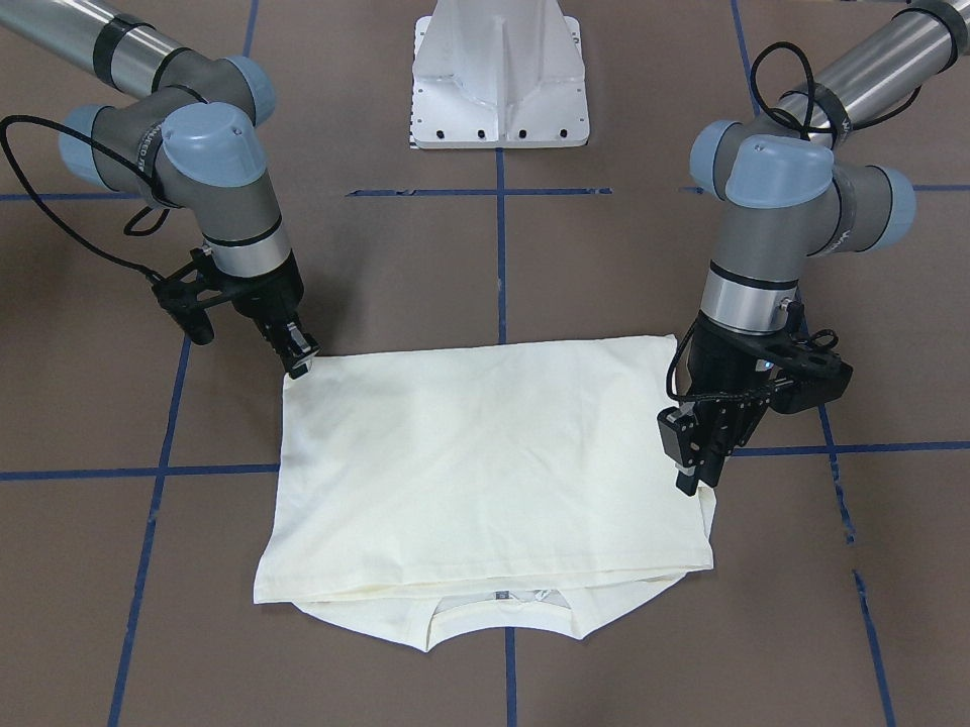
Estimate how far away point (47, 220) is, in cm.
93.1
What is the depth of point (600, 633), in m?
0.756
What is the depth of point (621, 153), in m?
1.039
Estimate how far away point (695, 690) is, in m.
0.740
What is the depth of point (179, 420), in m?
0.839
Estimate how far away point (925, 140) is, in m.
1.078
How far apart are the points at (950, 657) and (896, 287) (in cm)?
47.6
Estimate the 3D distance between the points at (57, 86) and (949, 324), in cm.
133.1
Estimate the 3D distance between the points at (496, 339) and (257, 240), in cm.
32.5
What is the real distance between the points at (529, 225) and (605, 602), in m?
0.510
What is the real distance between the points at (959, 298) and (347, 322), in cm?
83.1
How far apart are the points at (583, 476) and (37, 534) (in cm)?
61.5
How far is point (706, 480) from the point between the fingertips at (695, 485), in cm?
1.4
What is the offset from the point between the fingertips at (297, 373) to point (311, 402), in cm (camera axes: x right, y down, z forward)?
2.4, 3.5, -1.8
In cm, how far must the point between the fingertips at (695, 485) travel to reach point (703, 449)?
6.0
